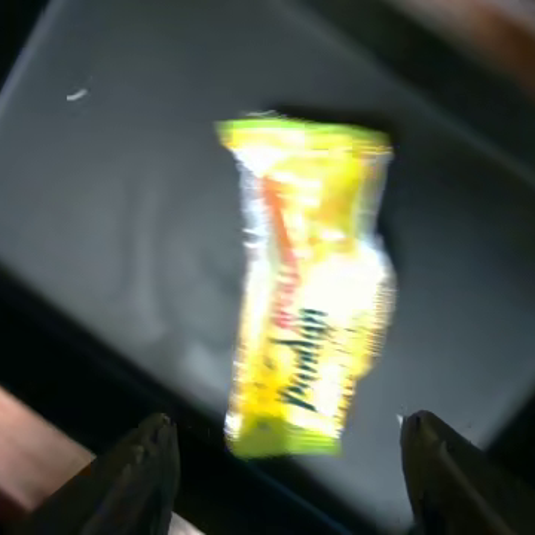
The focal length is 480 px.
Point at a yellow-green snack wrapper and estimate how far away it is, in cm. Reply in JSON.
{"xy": [308, 303], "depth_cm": 19.0}
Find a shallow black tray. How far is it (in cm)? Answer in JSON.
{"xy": [28, 193], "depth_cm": 20.6}
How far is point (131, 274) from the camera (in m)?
0.206
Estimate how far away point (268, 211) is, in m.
0.187
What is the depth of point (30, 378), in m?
0.183
